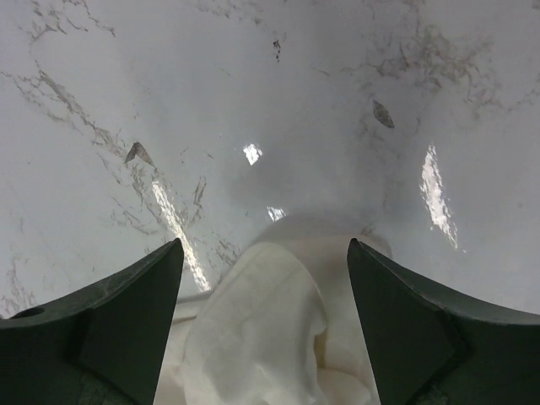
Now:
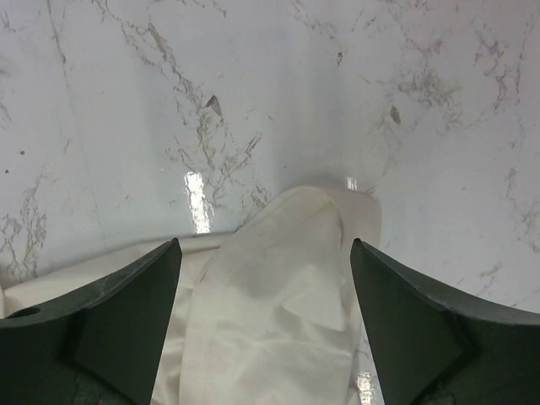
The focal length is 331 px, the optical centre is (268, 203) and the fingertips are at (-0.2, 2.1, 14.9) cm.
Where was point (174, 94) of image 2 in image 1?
[95, 149]
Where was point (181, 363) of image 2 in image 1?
out of view
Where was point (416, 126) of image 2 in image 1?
[420, 125]
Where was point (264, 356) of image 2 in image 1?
out of view
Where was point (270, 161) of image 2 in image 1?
[226, 209]
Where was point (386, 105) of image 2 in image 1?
[364, 102]
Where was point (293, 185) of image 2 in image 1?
[261, 235]
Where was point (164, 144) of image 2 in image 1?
[107, 209]
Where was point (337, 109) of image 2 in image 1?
[293, 125]
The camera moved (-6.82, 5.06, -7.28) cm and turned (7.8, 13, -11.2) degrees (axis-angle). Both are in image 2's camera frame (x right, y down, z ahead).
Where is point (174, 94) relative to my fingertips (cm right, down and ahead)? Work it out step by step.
Match in image 1: (95, 149)
Lens distortion: small
Corrected for the turn = (95, 149) rotated by (-7.8, -13, 11.2) degrees = (3, 145)
Shift in x = 3 - 174 = -171 px
Pixels from centre = 3 - 268 = -265 px
Depth = (focal length * move right - pixels from centre * move ahead) / shift = (331 * (-6.82) - (-265) * (-7.28)) / (-171) = (-2257.42 - 1929.2) / (-171) = -4186.62 / (-171) = 24.5 cm
Right of the camera = (x - centre x) * depth / focal length = (174 - 268) * 24.5 / 331 = -7.0 cm
Down from the camera = (y - centre y) * depth / focal length = (94 - 203) * 24.5 / 331 = -8.1 cm
Offset = (right, down, depth) - fingertips = (-7.0, -8.1, 24.5) - (-0.2, 2.1, 14.9) = (-6.8, -10.2, 9.6) cm
Between the fingers? no
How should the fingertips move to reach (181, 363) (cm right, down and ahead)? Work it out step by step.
Match in image 1: out of view, so can't triangulate
Depth by eye: about 28.9 cm
Right of the camera = (x - centre x) * depth / focal length = (181 - 268) * 28.9 / 331 = -7.6 cm
Down from the camera = (y - centre y) * depth / focal length = (363 - 203) * 28.9 / 331 = 14.0 cm
Offset = (right, down, depth) - fingertips = (-7.6, 14.0, 28.9) - (-0.2, 2.1, 14.9) = (-7.4, 11.9, 14.0) cm
Between the fingers? no
